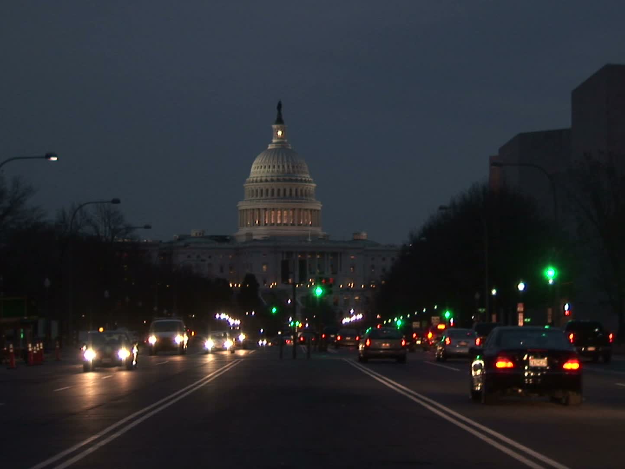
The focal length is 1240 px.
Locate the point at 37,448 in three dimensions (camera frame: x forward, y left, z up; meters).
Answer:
(15.75, 3.47, -2.70)

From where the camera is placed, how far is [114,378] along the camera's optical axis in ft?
121

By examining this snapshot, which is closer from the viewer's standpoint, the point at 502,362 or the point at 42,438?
the point at 42,438

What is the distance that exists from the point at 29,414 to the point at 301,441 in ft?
25.1

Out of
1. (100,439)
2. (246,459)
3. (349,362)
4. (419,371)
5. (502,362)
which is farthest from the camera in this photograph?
(349,362)

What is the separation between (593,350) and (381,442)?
34228 mm

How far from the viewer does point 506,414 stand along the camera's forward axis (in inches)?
823

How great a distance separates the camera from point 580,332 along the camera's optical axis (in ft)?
161

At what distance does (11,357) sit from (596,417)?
33255mm

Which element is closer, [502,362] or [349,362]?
[502,362]

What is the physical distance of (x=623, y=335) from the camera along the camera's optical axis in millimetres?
71811

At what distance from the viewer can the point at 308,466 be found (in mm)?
13407

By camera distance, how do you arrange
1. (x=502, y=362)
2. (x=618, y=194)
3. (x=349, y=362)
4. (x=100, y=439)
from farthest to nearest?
1. (x=618, y=194)
2. (x=349, y=362)
3. (x=502, y=362)
4. (x=100, y=439)

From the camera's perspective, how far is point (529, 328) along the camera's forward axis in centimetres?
2310

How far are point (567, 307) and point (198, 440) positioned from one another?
176 ft

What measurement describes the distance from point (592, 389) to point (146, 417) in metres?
12.8

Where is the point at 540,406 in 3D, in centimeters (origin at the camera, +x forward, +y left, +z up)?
(2318, -429, -323)

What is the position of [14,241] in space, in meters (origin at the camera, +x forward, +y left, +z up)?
(77.72, 18.50, -0.45)

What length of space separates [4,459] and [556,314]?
43561mm

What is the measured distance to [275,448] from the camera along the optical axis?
15.4 m

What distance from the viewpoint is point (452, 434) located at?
17.1 meters

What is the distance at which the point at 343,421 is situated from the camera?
19635mm

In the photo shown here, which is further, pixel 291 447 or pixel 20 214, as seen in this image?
pixel 20 214
